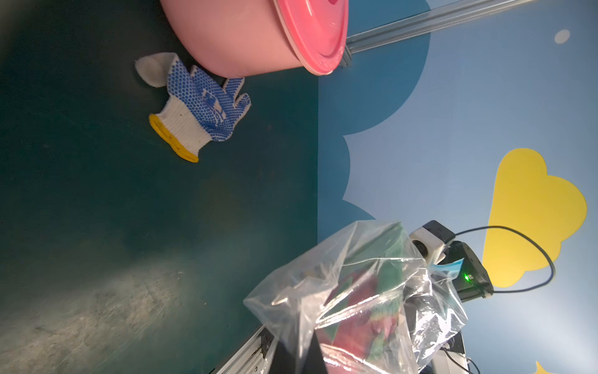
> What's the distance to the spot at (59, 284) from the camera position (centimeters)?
19.7cm
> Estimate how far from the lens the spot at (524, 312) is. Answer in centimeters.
58.7cm
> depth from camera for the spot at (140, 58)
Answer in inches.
9.5in
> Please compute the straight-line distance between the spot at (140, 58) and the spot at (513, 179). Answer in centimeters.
82.8cm
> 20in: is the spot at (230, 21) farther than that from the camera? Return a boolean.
False
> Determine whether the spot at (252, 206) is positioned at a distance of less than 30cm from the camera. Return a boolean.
False
